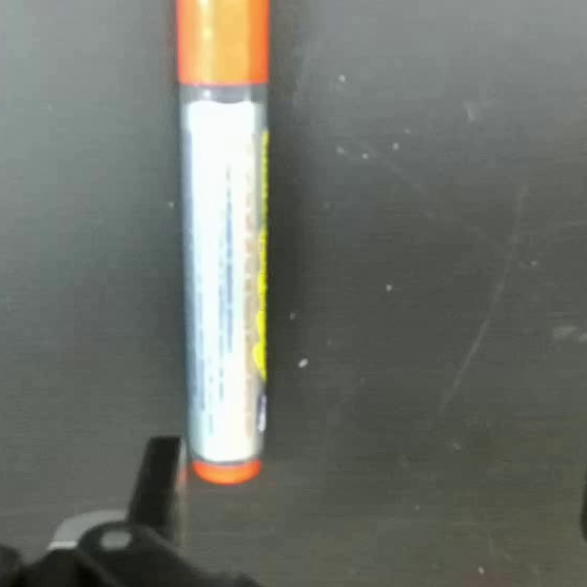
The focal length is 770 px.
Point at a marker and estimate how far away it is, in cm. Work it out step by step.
Position in the image: (224, 285)
Edges: (182, 241), (266, 241)
Span in pixels = 266 - 182 = 84 px
Physical span ~ 1.8 cm
Depth = focal length * physical span / span in pixels = 770 * 1.8 / 84 = 16.5 cm
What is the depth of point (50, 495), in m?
0.212
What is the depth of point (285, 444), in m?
0.206
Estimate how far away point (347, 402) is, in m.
0.200
